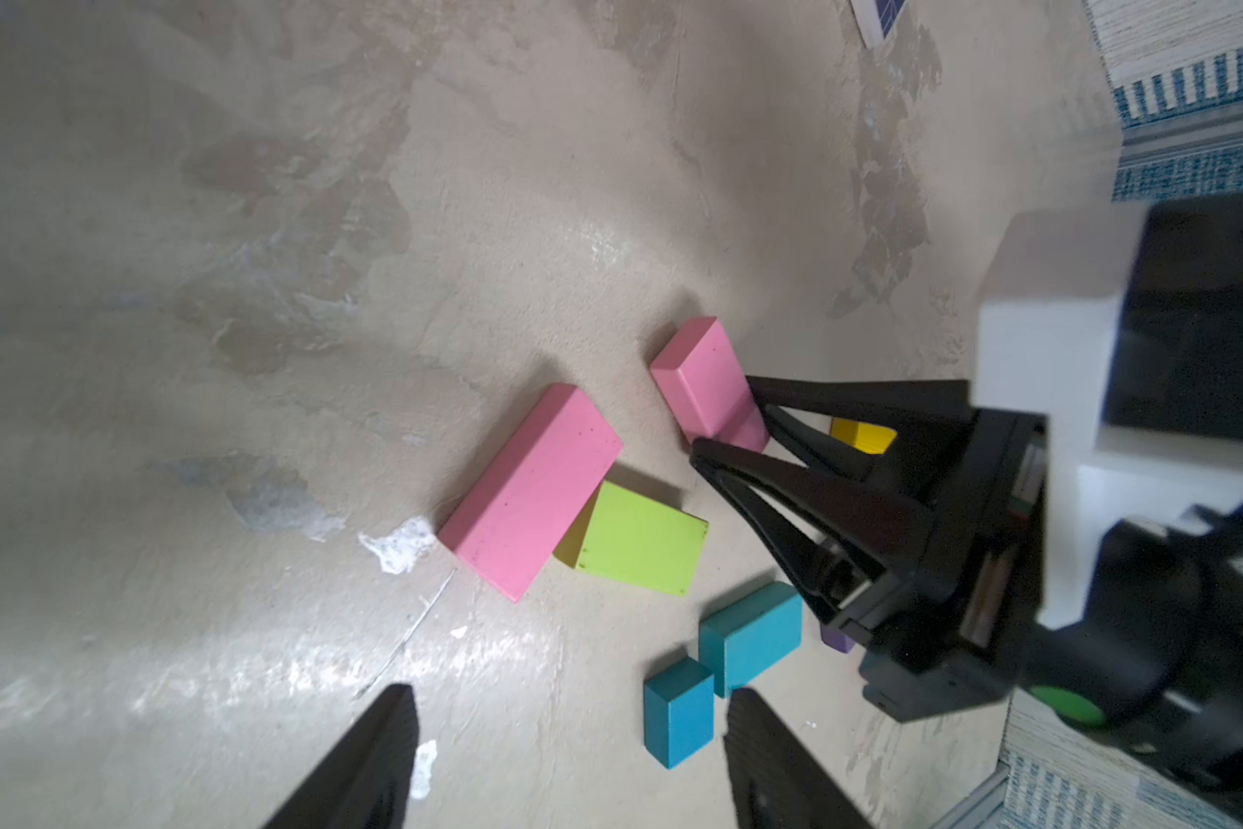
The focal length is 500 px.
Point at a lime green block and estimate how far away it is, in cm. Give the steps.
Location: (631, 540)
Opposite edges: (617, 580), (651, 499)
Span in the image = √((651 - 617)² + (580 - 499)²) = 88 px
Actual span ≈ 2.8 cm
Depth = focal length × actual span / span in the image = 500 × 2.8 / 88 = 15.9 cm
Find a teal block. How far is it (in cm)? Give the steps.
Location: (750, 633)
Opposite edges: (735, 602), (770, 666)
Span in the image = √((770 - 735)² + (666 - 602)²) = 73 px
Actual span ≈ 3.3 cm
Depth = focal length × actual span / span in the image = 500 × 3.3 / 73 = 22.6 cm
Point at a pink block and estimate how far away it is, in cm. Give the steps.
Location: (503, 531)
Opposite edges: (475, 570), (595, 408)
Span in the image = √((595 - 475)² + (570 - 408)²) = 202 px
Actual span ≈ 5.7 cm
Depth = focal length × actual span / span in the image = 500 × 5.7 / 202 = 14.1 cm
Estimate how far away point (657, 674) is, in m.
0.207
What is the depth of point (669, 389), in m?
0.182
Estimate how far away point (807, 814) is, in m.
0.064
